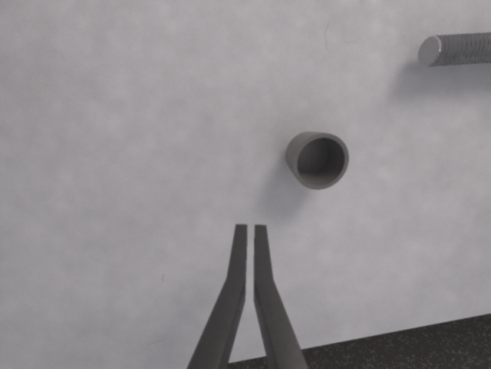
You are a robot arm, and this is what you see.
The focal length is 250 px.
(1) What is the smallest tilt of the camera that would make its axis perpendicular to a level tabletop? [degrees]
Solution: 19
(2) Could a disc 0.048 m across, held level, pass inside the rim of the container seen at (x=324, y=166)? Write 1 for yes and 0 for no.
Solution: 0
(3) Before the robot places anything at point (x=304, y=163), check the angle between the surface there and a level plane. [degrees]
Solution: 0
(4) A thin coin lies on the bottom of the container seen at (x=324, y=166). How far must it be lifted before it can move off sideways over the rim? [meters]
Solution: 0.021
